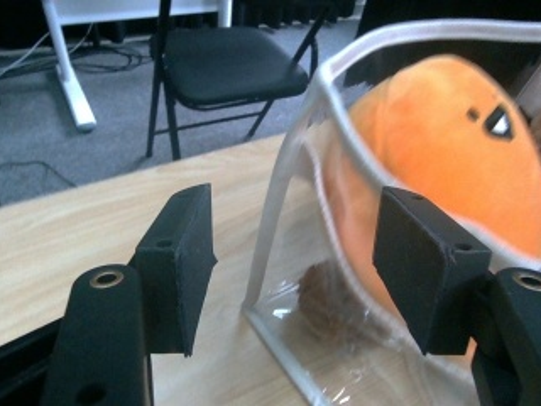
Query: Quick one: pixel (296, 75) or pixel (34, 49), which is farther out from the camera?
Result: pixel (34, 49)
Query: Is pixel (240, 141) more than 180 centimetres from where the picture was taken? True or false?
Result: False.
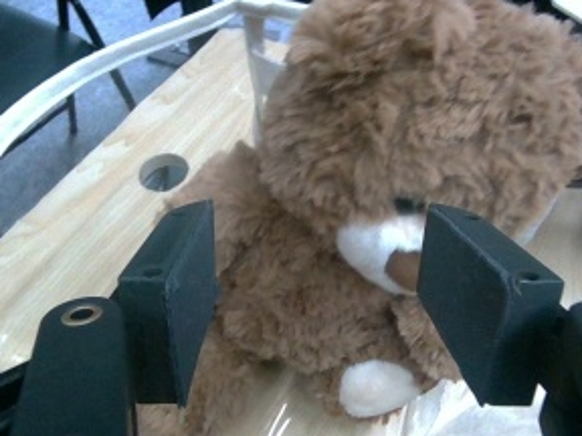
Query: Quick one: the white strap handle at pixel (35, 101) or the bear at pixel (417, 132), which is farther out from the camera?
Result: white strap handle
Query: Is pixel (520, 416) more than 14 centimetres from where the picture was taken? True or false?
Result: True.
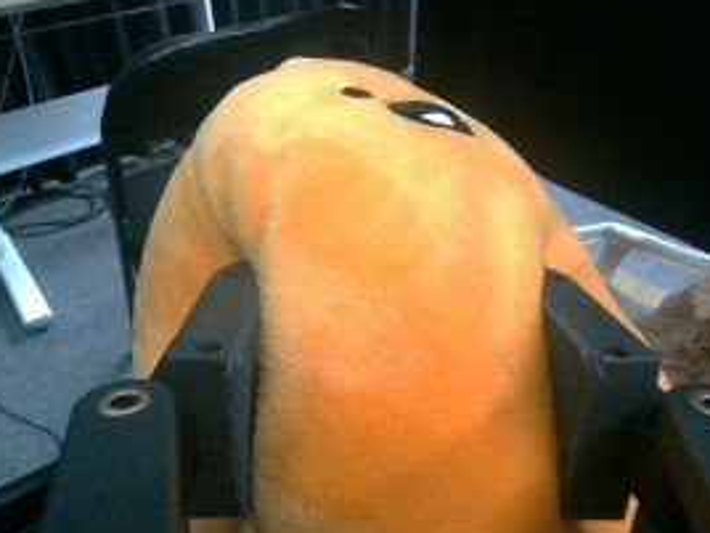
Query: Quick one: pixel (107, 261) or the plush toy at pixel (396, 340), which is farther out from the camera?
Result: pixel (107, 261)
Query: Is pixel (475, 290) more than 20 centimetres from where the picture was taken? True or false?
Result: False.
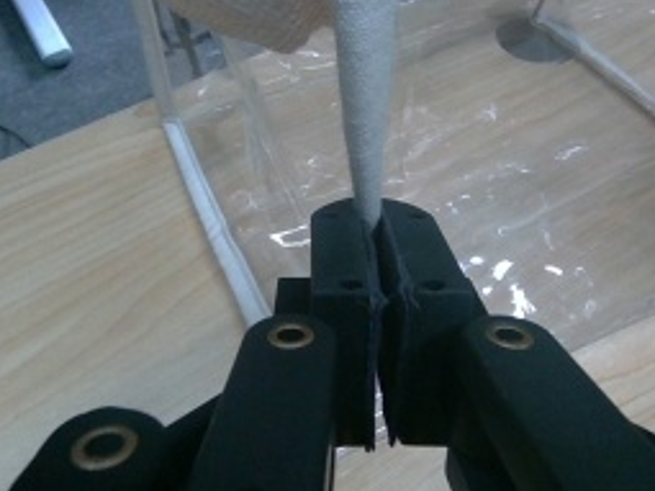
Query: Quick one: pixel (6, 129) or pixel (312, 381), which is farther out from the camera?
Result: pixel (6, 129)
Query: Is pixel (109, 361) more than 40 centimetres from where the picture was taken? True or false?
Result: False.
